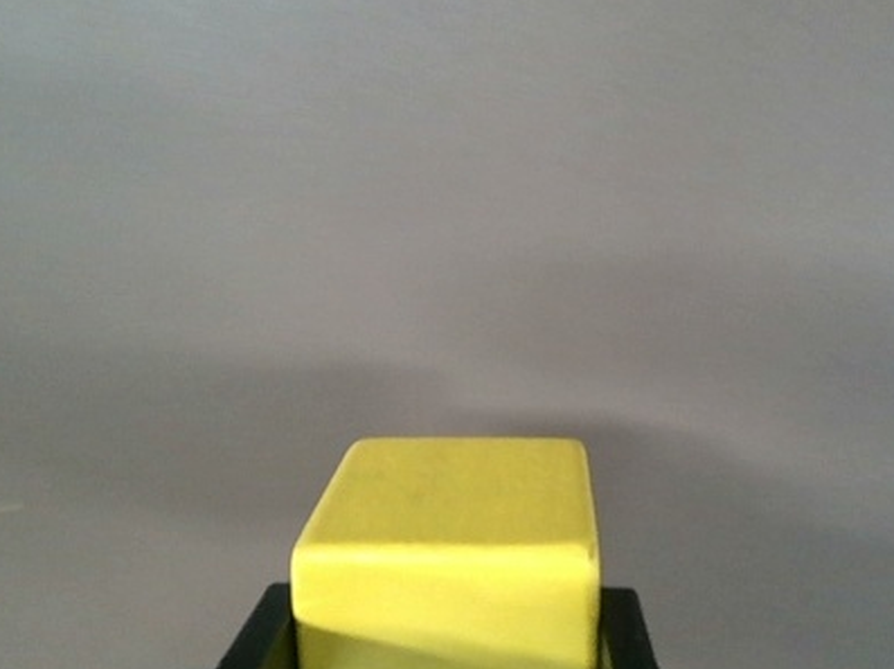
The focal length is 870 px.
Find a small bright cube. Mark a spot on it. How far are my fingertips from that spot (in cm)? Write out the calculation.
Where the fingertips would meet: pixel (457, 636), depth ≈ 16.4 cm
Small bright cube: pixel (447, 611), depth ≈ 13.8 cm
Forward = object depth - fingertip depth = 13.8 - 16.4 = -2.6 cm
Right of the fingertips ≈ 0.0 cm
Down from the fingertips ≈ -1.3 cm
Distance = sqrt(forward^2 + right^2 + down^2) = sqrt((-2.6)^2 + 0.0^2 + (-1.3)^2) = 2.9 cm
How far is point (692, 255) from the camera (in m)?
0.23
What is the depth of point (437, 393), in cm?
24.6
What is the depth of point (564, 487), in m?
0.16
